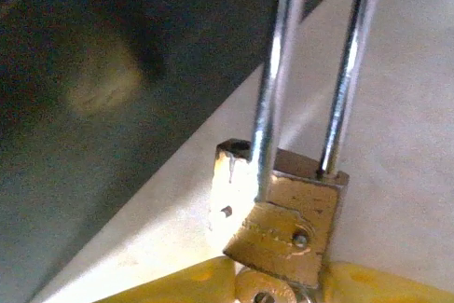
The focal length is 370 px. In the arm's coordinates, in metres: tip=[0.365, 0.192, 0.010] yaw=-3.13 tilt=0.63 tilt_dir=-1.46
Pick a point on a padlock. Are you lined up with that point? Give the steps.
Padlock: pixel (285, 221)
Spot straight below the gripper: (283, 274)
Offset right in the image ≈ 0.001 m
Offset up in the image ≈ 0.015 m
Image right, in the arm's axes = (cos(yaw), sin(yaw)) = (cos(-3.13), sin(-3.13)) = (-1.000, -0.012)
Image up, in the arm's axes = (-sin(yaw), cos(yaw)) = (0.012, -1.000)
Move = offset right × image right + offset up × image up = 0.001 × (-1.000, -0.012) + 0.015 × (0.012, -1.000) = (-0.001, -0.015) m
Target = tip + move = (0.365, 0.192) + (-0.001, -0.015) = (0.364, 0.177) m
Length of the move = √((-0.001)² + (-0.015)²) = 0.015 m
Lined up (within 0.02 m)? 0.015 < 0.02, so yes
